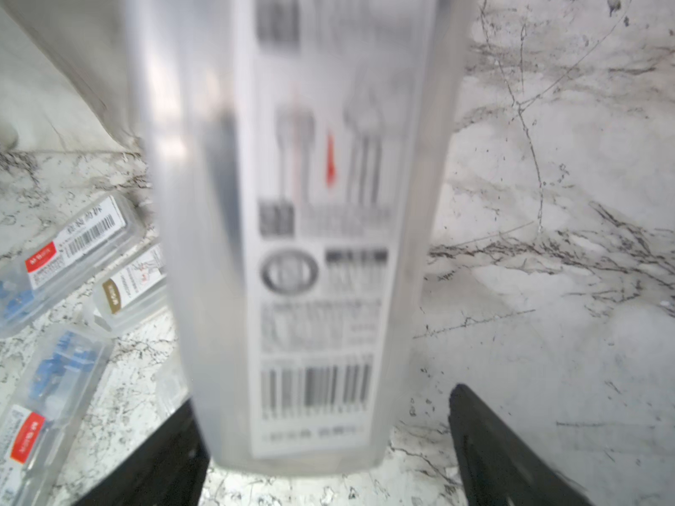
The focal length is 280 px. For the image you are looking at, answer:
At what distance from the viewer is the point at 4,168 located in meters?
0.255

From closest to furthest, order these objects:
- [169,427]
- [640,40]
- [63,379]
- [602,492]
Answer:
[169,427] → [602,492] → [63,379] → [640,40]

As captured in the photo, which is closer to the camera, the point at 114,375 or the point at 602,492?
the point at 602,492

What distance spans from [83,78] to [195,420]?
0.795 ft

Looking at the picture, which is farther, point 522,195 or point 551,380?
point 522,195

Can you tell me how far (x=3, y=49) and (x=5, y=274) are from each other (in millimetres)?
152

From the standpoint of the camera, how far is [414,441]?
0.164 m

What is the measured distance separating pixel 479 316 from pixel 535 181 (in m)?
0.098

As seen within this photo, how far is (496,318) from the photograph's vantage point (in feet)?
0.581

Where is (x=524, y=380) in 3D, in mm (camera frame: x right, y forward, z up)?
(107, 167, -68)

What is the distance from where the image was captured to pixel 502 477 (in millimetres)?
71

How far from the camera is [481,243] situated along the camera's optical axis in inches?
7.50

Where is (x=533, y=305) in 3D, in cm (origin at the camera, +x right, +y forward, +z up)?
(12.0, 17.7, -3.0)

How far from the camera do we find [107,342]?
0.194 meters

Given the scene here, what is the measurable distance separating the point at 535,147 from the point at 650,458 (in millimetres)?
179

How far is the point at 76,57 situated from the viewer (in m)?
0.189

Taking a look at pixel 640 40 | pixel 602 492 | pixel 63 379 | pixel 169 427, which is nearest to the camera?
pixel 169 427

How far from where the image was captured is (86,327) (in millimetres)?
193

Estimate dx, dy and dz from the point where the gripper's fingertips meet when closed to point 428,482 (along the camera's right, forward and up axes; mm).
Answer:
(51, 61, -68)

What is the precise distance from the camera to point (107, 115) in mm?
216

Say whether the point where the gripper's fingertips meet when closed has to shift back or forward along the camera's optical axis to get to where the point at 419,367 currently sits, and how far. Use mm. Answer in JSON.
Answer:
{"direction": "forward", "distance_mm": 78}

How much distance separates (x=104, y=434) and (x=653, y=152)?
405mm

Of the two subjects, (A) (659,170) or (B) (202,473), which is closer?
(B) (202,473)

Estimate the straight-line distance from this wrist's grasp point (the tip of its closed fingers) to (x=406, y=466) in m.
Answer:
0.098

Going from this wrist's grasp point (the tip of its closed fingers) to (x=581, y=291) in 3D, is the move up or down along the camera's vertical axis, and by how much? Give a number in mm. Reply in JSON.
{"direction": "up", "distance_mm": 27}

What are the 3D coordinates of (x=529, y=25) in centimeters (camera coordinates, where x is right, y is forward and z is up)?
(16.1, 23.6, 17.8)

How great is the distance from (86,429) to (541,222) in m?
0.326
